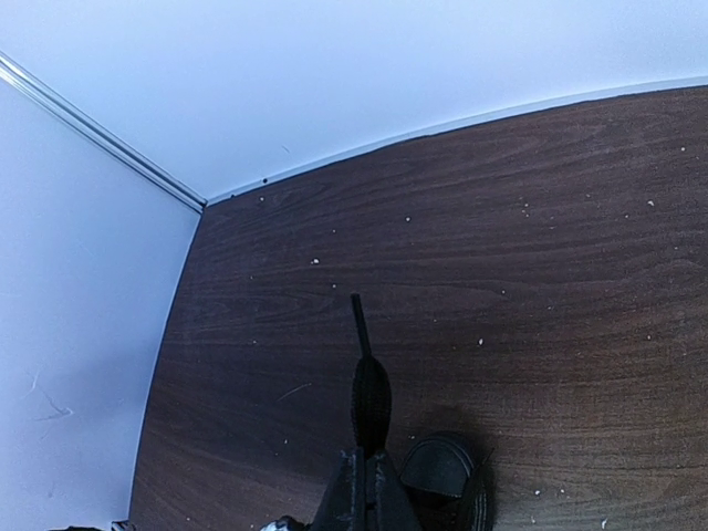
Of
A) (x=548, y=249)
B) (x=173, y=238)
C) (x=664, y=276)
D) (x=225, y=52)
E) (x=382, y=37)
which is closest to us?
(x=664, y=276)

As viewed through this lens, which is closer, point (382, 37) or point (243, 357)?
point (382, 37)

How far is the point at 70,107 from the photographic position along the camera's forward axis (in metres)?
0.529

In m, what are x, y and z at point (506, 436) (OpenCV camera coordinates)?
(0.128, 0.151, 0.288)

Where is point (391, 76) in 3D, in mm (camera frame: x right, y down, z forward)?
(40, -238, 439)

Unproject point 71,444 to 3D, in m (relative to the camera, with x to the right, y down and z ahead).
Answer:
(-0.519, 0.325, 0.481)

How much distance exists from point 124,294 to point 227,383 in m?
0.322

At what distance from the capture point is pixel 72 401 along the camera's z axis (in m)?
0.504

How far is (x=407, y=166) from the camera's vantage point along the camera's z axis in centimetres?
49.2

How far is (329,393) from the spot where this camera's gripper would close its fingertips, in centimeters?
32.6

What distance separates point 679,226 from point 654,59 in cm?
21.4

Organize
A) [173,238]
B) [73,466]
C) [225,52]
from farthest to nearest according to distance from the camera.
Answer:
[173,238], [73,466], [225,52]

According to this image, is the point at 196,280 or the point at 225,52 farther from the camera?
the point at 196,280

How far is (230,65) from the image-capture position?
0.452m

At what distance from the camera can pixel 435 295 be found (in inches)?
15.25

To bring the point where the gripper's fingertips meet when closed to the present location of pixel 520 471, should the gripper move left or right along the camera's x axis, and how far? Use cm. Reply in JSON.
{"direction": "right", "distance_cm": 13.6}

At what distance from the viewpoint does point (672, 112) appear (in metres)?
0.308

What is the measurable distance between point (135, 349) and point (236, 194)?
0.374m

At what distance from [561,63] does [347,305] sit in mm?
393

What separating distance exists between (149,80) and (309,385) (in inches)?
20.25

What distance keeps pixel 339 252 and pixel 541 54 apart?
14.05 inches

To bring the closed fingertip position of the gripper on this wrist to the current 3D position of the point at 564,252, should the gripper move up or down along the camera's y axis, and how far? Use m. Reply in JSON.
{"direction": "up", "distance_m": 0.065}

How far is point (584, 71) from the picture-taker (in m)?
0.354

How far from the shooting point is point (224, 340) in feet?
1.769

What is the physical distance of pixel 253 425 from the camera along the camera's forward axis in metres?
0.438

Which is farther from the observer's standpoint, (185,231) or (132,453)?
(185,231)

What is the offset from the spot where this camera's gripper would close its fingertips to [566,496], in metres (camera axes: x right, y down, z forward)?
(0.169, 0.137, 0.143)
